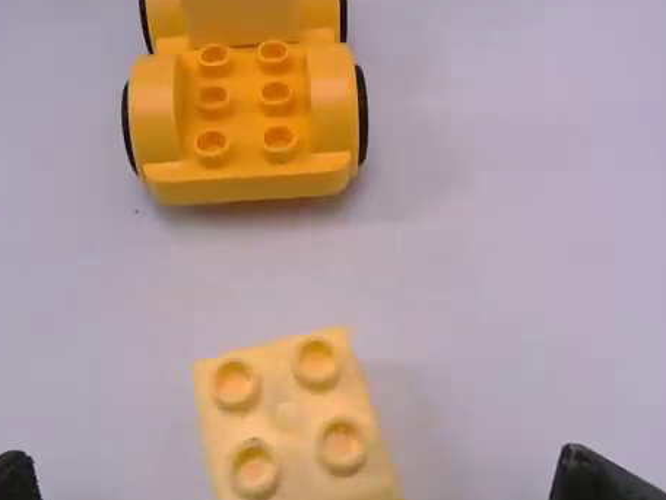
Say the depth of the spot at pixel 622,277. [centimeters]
15 cm
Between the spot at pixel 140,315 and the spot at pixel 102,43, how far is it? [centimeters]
11 cm
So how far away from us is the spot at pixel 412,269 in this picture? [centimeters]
15 cm
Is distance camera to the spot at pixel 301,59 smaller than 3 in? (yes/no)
no
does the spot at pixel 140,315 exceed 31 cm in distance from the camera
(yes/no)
no
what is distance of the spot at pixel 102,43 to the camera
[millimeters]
193 mm
